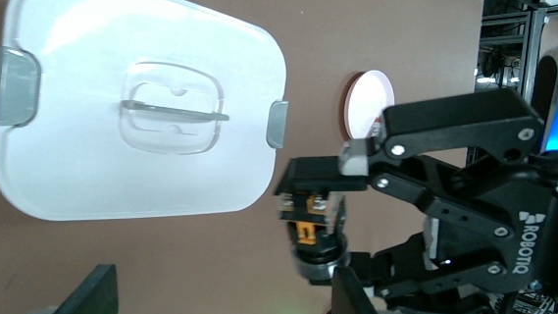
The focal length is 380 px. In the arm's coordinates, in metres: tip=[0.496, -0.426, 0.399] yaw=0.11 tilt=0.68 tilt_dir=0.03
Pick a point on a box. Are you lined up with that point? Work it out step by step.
Box: at (128, 90)
Spot straight below the gripper: (72, 185)
Offset right in the image ≈ 0.059 m
Offset up in the image ≈ 0.086 m
Image right, in the arm's axes = (cos(yaw), sin(yaw)) = (cos(0.11), sin(0.11)) = (0.994, 0.110)
Image up, in the arm's axes = (-sin(yaw), cos(yaw)) = (-0.110, 0.994)
Move = offset right * image right + offset up * image up = 0.059 * (0.994, 0.110) + 0.086 * (-0.110, 0.994) = (0.049, 0.092) m
New position = tip + move = (0.496, -0.426) + (0.049, 0.092) = (0.545, -0.334) m
Length of the move = sqrt(0.049^2 + 0.092^2) = 0.104 m
Lined up (within 0.02 m)? 0.104 >= 0.02, so no
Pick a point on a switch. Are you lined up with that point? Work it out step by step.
Switch: at (315, 224)
Spot straight below the gripper: (72, 185)
Offset right in the image ≈ 0.125 m
Offset up in the image ≈ -0.017 m
Image right, in the arm's axes = (cos(yaw), sin(yaw)) = (cos(0.11), sin(0.11)) = (0.994, 0.110)
Image up, in the arm's axes = (-sin(yaw), cos(yaw)) = (-0.110, 0.994)
Move = offset right * image right + offset up * image up = 0.125 * (0.994, 0.110) + (-0.017) * (-0.110, 0.994) = (0.126, -0.003) m
New position = tip + move = (0.496, -0.426) + (0.126, -0.003) = (0.622, -0.429) m
Length of the move = sqrt(0.126^2 + (-0.003)^2) = 0.126 m
Lined up (within 0.02 m)? 0.126 >= 0.02, so no
